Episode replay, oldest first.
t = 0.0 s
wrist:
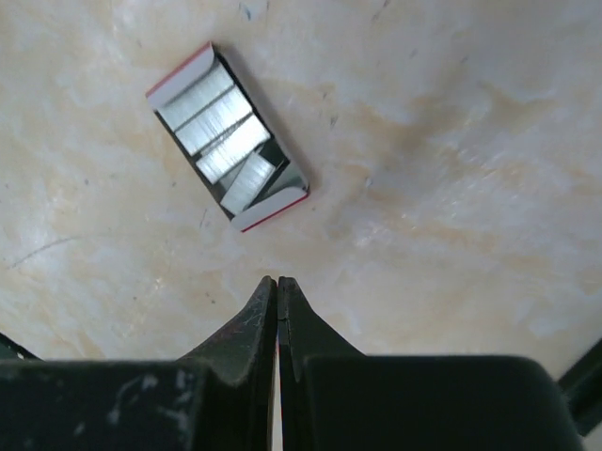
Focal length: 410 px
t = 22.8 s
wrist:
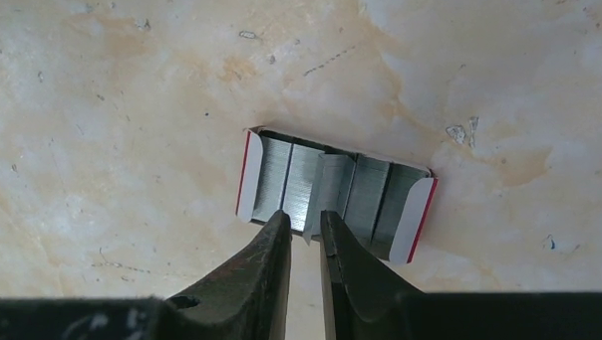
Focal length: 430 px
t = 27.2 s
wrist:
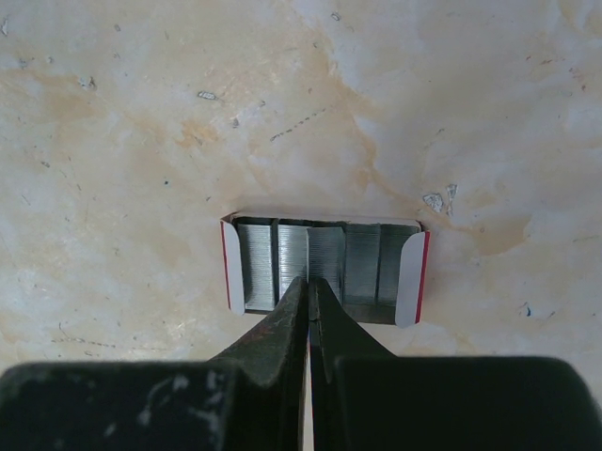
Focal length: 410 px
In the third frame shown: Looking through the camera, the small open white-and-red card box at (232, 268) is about 15.2 centimetres away.
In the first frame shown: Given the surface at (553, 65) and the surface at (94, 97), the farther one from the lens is the surface at (94, 97).
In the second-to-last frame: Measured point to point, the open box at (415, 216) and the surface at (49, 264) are 18.7 centimetres apart.
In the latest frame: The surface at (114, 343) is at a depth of 19.1 centimetres.
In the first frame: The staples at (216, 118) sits 16.9 centimetres from the camera.
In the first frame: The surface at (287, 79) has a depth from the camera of 16.5 centimetres.
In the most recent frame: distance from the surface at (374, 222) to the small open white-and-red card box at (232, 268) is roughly 5.5 centimetres
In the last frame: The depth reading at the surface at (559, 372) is 3.3 centimetres.
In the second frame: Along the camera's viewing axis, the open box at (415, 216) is 16.5 centimetres out.
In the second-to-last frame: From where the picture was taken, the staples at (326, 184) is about 16.4 centimetres away.
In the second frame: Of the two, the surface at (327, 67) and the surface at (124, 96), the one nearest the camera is the surface at (327, 67).
